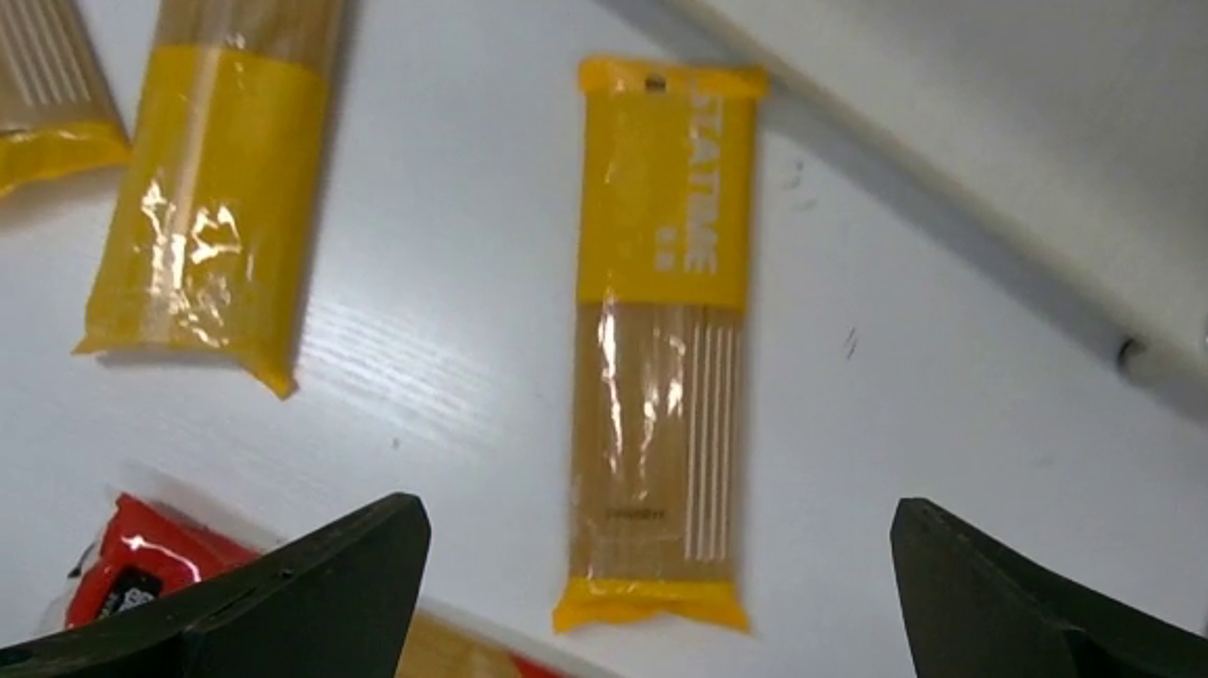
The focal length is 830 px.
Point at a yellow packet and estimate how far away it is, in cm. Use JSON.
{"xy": [666, 183], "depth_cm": 39.5}
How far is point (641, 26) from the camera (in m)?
0.427
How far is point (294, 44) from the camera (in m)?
0.386
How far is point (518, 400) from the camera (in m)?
0.401
